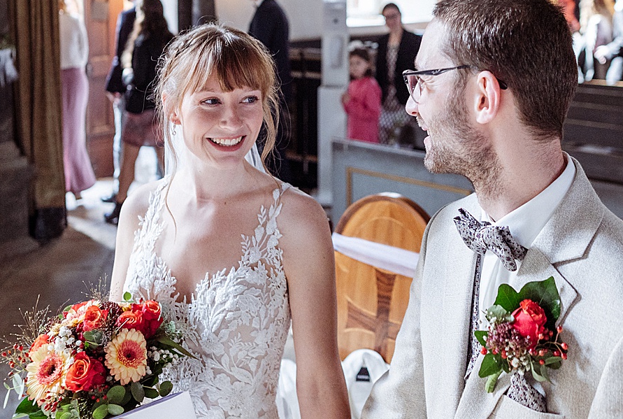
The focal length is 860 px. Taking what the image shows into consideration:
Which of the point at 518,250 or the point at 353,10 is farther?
the point at 353,10

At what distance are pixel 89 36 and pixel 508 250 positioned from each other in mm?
7736

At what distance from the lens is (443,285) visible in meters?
1.51

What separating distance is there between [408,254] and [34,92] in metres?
4.78

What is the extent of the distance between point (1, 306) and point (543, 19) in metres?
4.95

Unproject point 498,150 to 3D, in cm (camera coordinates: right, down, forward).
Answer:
(30, -9, 138)

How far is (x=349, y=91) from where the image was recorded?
7522 mm

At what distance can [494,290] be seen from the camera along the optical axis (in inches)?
57.0

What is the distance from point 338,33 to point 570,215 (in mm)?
6440

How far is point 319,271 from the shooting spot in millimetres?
1838

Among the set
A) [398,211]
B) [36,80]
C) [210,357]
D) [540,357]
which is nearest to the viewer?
[540,357]

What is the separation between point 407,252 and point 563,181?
1.49 metres

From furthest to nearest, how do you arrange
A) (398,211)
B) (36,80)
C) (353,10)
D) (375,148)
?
(353,10) > (36,80) > (375,148) > (398,211)

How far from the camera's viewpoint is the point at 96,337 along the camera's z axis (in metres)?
1.66

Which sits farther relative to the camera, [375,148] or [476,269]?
[375,148]

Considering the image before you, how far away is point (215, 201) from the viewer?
191cm

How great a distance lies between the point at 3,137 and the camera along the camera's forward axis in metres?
6.49

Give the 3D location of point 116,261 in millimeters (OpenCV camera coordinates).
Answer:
(-457, 122, 2038)

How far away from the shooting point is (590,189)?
1.39 meters

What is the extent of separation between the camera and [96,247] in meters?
6.76

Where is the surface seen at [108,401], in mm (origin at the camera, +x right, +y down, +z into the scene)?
(-385, 363, 1645)

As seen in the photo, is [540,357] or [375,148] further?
[375,148]

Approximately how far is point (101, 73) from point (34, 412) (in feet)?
24.1
